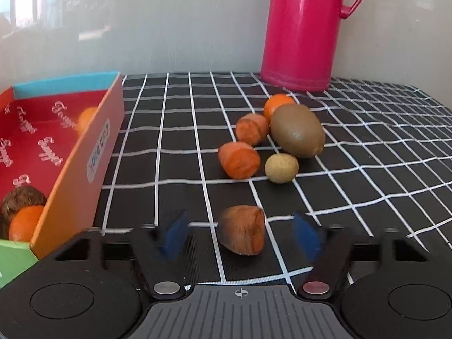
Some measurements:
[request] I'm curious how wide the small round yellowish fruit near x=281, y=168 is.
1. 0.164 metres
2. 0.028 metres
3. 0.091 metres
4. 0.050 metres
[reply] 2. 0.028 metres
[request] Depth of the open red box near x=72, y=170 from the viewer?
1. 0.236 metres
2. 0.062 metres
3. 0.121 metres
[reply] 3. 0.121 metres
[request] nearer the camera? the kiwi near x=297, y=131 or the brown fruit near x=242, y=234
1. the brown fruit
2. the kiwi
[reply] 1. the brown fruit
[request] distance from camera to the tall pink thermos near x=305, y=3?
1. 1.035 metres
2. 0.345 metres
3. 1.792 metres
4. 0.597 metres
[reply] 2. 0.345 metres
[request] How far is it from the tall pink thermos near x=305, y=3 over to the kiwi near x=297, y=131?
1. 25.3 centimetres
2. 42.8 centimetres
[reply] 1. 25.3 centimetres
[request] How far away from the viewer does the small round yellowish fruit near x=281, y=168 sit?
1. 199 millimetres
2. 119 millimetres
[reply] 1. 199 millimetres
